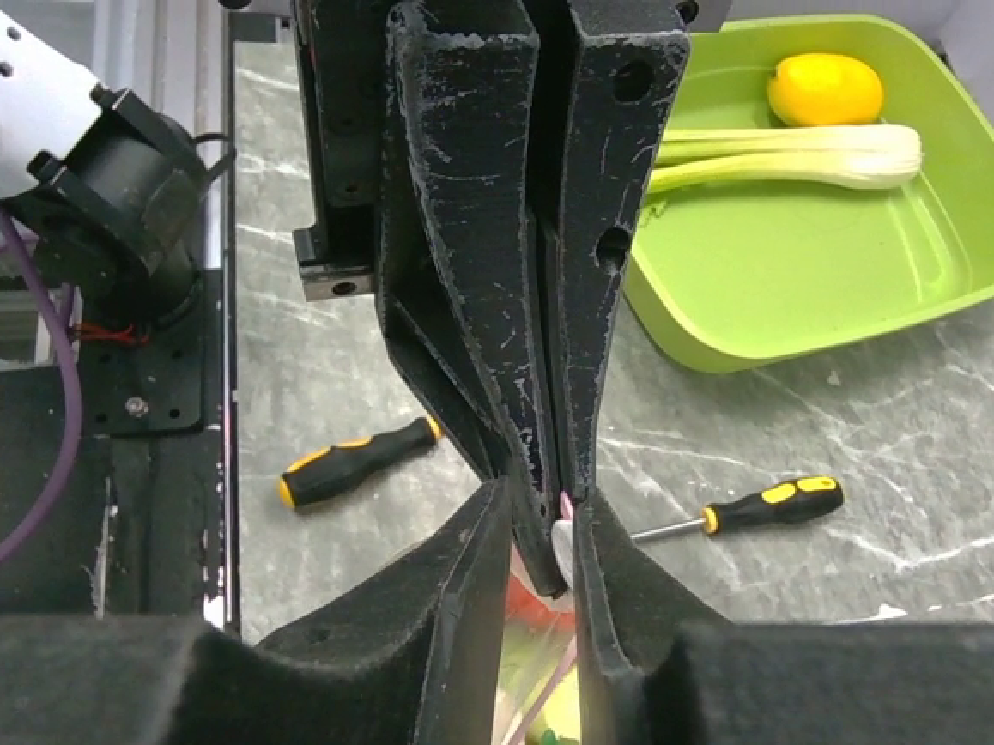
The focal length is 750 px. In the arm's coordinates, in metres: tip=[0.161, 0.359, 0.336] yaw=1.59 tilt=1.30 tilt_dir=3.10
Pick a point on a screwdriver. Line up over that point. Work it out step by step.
Screwdriver: pixel (328, 472)
Spot straight below the gripper: (530, 517)
Offset right in the image ≈ -0.078 m
Offset up in the image ≈ 0.103 m
Image right, in the arm's axes = (cos(yaw), sin(yaw)) = (cos(1.59), sin(1.59)) = (-0.019, 1.000)
Image up, in the arm's axes = (-sin(yaw), cos(yaw)) = (-1.000, -0.019)
Move = offset right × image right + offset up × image up = -0.078 × (-0.019, 1.000) + 0.103 × (-1.000, -0.019) = (-0.102, -0.080) m
Target = tip + move = (0.161, 0.359) + (-0.102, -0.080) = (0.059, 0.279) m
Distance to move = √((-0.102)² + (-0.080)²) = 0.130 m
Lined up before the move (within 0.02 m)? 0.130 ≥ 0.02, so no
